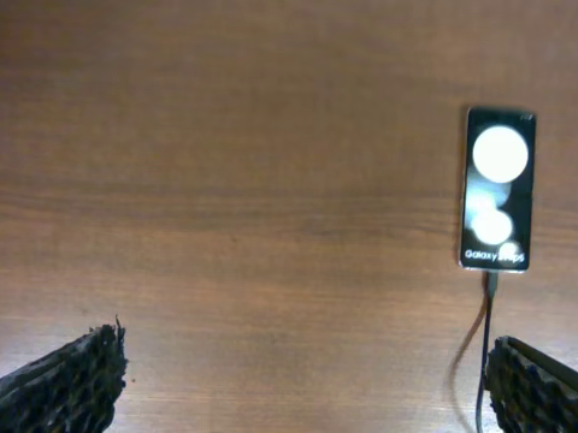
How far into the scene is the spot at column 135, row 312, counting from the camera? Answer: 39.9cm
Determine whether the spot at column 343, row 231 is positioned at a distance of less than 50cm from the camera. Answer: yes
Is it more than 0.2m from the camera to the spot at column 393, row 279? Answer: yes
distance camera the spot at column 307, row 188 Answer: 40.0cm
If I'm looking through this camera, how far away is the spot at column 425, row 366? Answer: 38.1cm
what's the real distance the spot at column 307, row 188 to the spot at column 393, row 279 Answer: 12.7cm
